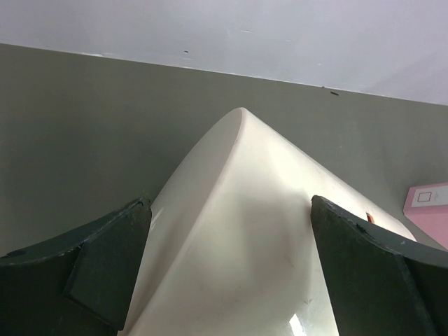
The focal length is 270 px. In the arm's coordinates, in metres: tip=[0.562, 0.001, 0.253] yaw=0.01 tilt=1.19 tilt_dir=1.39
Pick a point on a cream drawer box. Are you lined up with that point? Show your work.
Cream drawer box: pixel (245, 210)
Going straight down, the gripper lands at: (229, 203)
Offset right in the image ≈ -0.001 m
Offset up in the image ≈ -0.006 m
Image right, in the arm's axes = (cos(yaw), sin(yaw)) = (cos(0.01), sin(0.01)) = (1.000, 0.010)
Image up, in the arm's axes = (-sin(yaw), cos(yaw)) = (-0.010, 1.000)
Move = offset right · image right + offset up · image up = -0.001 · (1.000, 0.010) + (-0.006) · (-0.010, 1.000) = (-0.001, -0.006) m
Goal = tip + move = (0.562, 0.001) + (-0.001, -0.006) = (0.561, -0.005) m
Distance to move = √((-0.001)² + (-0.006)²) = 0.006 m
Lined up (within 0.02 m)? 0.006 < 0.02, so yes
